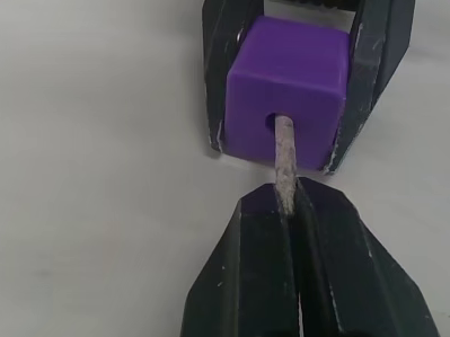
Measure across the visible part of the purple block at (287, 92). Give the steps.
Physical size: about 3.0 cm
Opposite edges: (227, 82), (345, 102)
Apparent size = sqrt((345 - 227)^2 + (102 - 82)^2) = 120 px
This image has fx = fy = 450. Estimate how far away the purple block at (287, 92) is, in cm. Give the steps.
Depth = focal length * physical size / apparent size = 450 * 3.0 / 120 = 11.2 cm
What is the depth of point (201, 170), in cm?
12.7
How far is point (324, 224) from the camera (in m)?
0.070
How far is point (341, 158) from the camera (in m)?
0.121
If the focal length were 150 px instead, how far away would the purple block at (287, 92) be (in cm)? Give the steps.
Depth = focal length * physical size / apparent size = 150 * 3.0 / 120 = 3.8 cm
